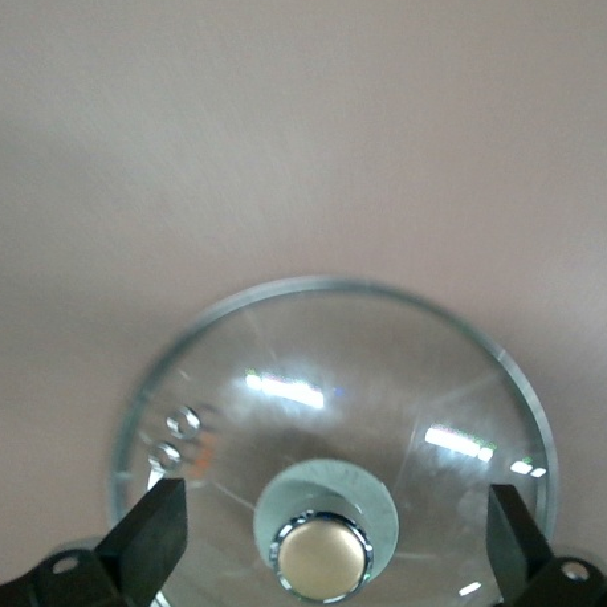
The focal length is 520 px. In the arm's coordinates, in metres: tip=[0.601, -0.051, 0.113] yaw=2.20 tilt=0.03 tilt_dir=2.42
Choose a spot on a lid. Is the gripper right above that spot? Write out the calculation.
Lid: pixel (339, 378)
Going straight down, the gripper lands at: (345, 415)
Error right in the picture ≈ -0.002 m
Error up in the picture ≈ 0.020 m
Picture right, in the arm's axes = (cos(yaw), sin(yaw)) = (cos(2.20), sin(2.20)) = (-0.589, 0.808)
Picture up, in the arm's axes = (-sin(yaw), cos(yaw)) = (-0.808, -0.589)
Move = error right × picture right + error up × picture up = -0.002 × (-0.589, 0.808) + 0.020 × (-0.808, -0.589) = (-0.015, -0.013) m
New position = tip + move = (0.601, -0.051) + (-0.015, -0.013) = (0.586, -0.064) m
Length of the move = √((-0.015)² + (-0.013)²) = 0.01985 m
Lined up (within 0.02 m)? 0.01985 < 0.02, so yes
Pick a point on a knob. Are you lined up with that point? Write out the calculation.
Knob: pixel (322, 557)
Going straight down, the gripper lands at: (345, 415)
Error right in the picture ≈ -0.010 m
Error up in the picture ≈ -0.046 m
Picture right, in the arm's axes = (cos(yaw), sin(yaw)) = (cos(2.20), sin(2.20)) = (-0.589, 0.808)
Picture up, in the arm's axes = (-sin(yaw), cos(yaw)) = (-0.808, -0.589)
Move = error right × picture right + error up × picture up = -0.010 × (-0.589, 0.808) + (-0.046) × (-0.808, -0.589) = (0.043, 0.019) m
New position = tip + move = (0.601, -0.051) + (0.043, 0.019) = (0.644, -0.032) m
Length of the move = √(0.043² + 0.019²) = 0.047 m
Lined up (within 0.02 m)? 0.047 ≥ 0.02, so no
